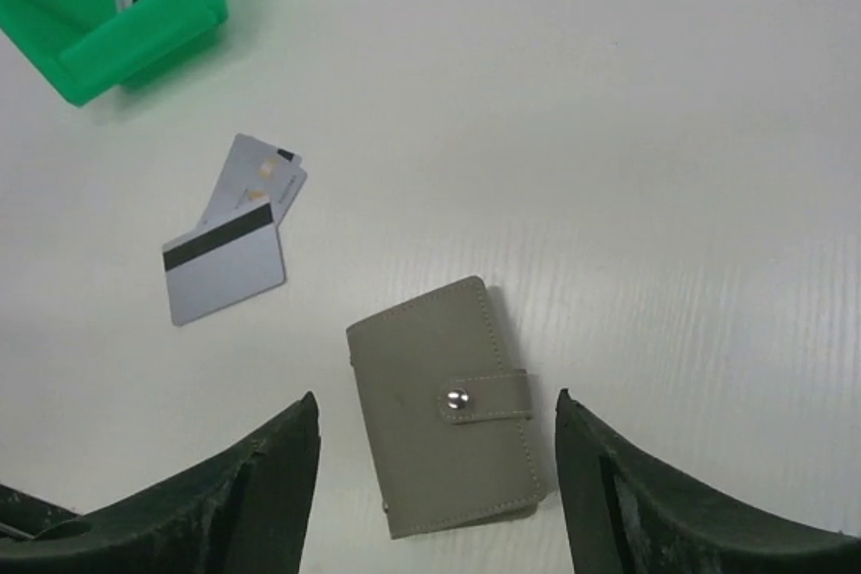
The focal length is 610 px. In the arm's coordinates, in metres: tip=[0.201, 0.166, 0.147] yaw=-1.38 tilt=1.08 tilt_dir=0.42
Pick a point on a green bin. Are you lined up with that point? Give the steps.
Green bin: at (55, 8)
Where the gripper would land if it went straight down: (566, 424)
Error right in the image ≈ -0.303 m
Error up in the image ≈ 0.263 m
Image right, in the arm's axes = (cos(yaw), sin(yaw)) = (cos(-1.38), sin(-1.38)) = (0.190, -0.982)
Image up, in the arm's axes = (-sin(yaw), cos(yaw)) = (0.982, 0.190)
Move = error right × image right + error up × image up = -0.303 × (0.190, -0.982) + 0.263 × (0.982, 0.190) = (0.201, 0.348) m
Goal = tip + move = (0.201, 0.166) + (0.201, 0.348) = (0.402, 0.514) m
Length of the move = √(0.201² + 0.348²) = 0.402 m
Lined up (within 0.02 m)? 0.402 ≥ 0.02, so no
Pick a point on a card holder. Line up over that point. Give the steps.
Card holder: at (444, 396)
Where the gripper would land if it went straight down: (566, 424)
Error right in the image ≈ -0.050 m
Error up in the image ≈ 0.013 m
Image right, in the arm's axes = (cos(yaw), sin(yaw)) = (cos(-1.38), sin(-1.38)) = (0.190, -0.982)
Image up, in the arm's axes = (-sin(yaw), cos(yaw)) = (0.982, 0.190)
Move = error right × image right + error up × image up = -0.050 × (0.190, -0.982) + 0.013 × (0.982, 0.190) = (0.003, 0.052) m
Goal = tip + move = (0.201, 0.166) + (0.003, 0.052) = (0.204, 0.218) m
Length of the move = √(0.003² + 0.052²) = 0.052 m
Lined up before moving (within 0.02 m)? 0.052 ≥ 0.02, so no
